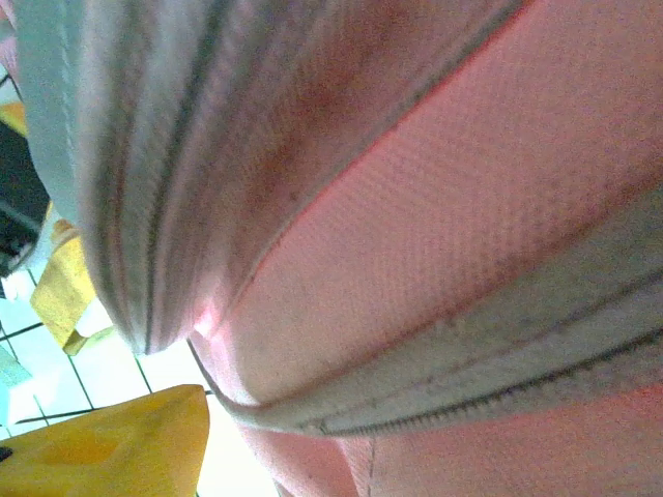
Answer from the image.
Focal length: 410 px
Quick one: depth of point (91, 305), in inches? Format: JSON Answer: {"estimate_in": 11.2}
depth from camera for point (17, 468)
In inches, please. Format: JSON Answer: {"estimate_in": 2.4}
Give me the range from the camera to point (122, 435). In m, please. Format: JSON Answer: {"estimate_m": 0.069}
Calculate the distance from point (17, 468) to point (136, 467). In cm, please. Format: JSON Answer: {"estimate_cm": 1.7}
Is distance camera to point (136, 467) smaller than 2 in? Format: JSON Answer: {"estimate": false}
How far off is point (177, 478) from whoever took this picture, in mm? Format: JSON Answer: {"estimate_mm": 77}
